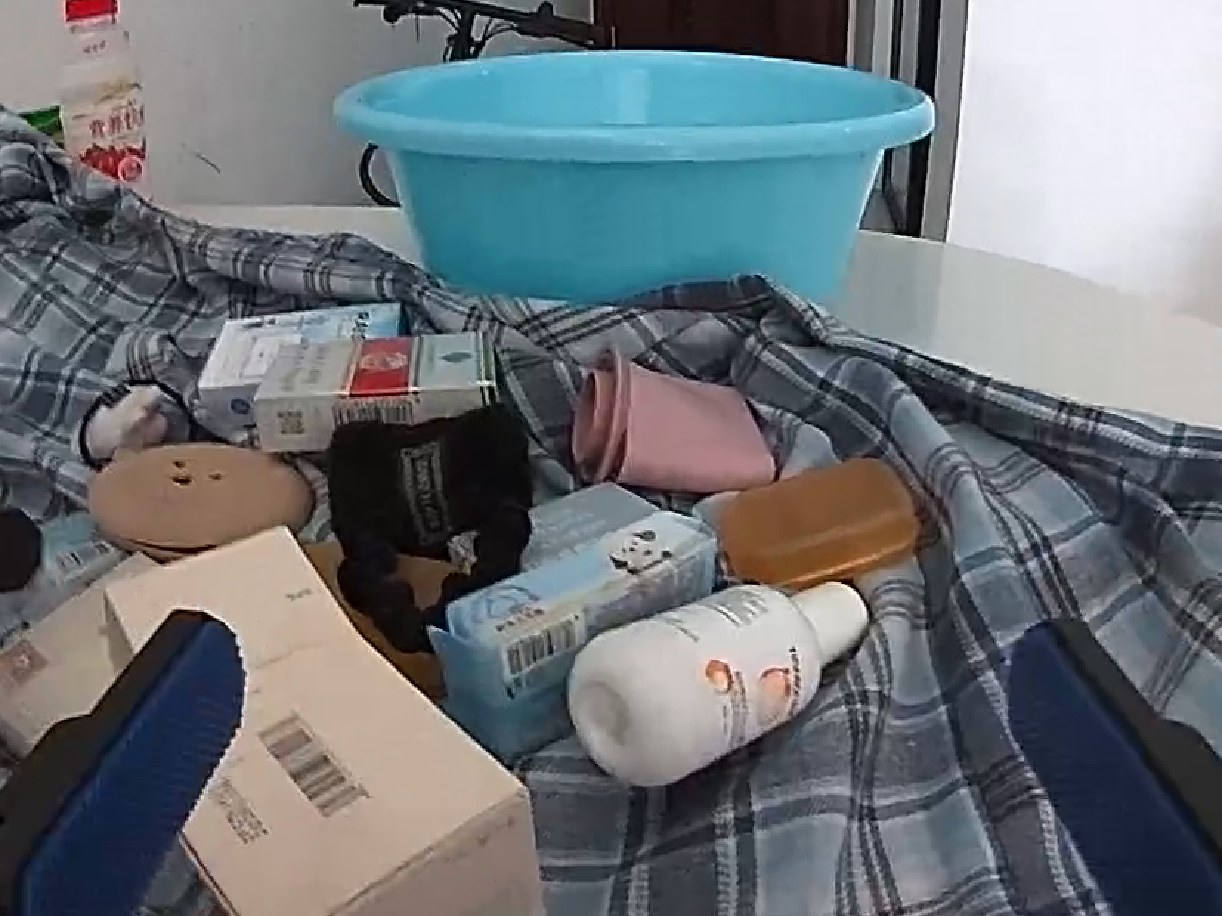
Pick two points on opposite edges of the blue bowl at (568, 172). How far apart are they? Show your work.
Actual size ~ 21.9 cm
Edges: (396, 179), (877, 172)
Size in the image = sqrt((877 - 396)**2 + (179 - 172)**2) = 481 px
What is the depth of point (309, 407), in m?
0.304
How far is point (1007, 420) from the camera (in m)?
0.304
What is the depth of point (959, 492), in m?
0.268
